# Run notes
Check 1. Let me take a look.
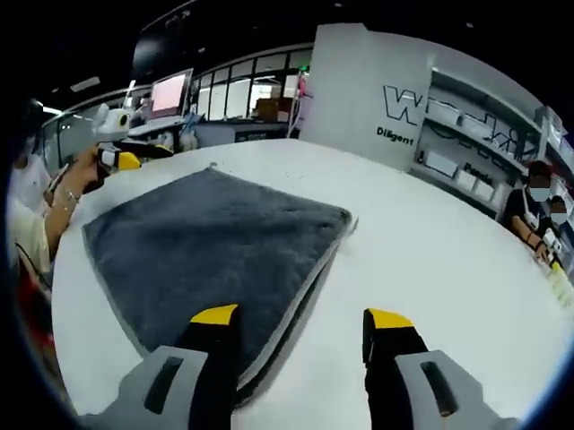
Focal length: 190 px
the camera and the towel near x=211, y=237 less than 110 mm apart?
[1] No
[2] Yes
1
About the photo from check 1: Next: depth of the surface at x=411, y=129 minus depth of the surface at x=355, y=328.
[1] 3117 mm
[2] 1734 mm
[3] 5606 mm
2
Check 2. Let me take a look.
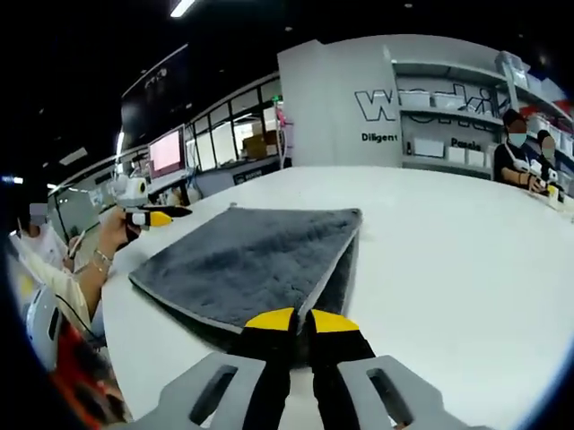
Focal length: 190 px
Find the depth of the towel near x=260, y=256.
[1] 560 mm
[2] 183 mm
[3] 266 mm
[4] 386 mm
3
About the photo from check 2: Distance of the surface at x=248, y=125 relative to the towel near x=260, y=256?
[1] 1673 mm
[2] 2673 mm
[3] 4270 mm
3
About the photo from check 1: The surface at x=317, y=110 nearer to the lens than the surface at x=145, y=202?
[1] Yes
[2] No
2
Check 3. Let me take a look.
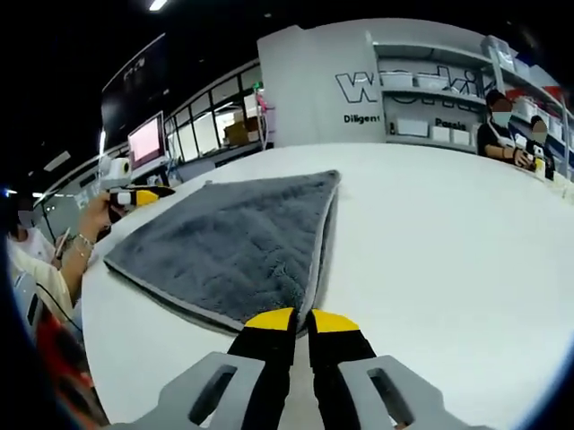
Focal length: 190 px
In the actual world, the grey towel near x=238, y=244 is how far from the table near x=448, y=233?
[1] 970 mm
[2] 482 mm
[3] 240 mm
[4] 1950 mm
3
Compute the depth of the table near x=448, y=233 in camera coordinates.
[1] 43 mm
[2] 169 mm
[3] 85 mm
2
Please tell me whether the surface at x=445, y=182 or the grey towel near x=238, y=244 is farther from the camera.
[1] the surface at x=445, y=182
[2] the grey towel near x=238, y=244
1
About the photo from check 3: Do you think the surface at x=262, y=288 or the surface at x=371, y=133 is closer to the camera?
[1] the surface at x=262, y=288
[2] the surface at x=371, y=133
1
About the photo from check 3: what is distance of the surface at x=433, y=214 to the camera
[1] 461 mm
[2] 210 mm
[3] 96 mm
2
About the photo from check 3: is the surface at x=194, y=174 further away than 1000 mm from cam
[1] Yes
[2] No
1
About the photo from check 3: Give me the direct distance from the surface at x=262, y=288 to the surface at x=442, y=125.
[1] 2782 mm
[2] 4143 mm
1
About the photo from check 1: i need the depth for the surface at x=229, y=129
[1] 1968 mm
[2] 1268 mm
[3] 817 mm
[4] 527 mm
1
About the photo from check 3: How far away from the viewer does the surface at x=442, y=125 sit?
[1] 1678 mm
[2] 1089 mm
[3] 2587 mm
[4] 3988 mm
1
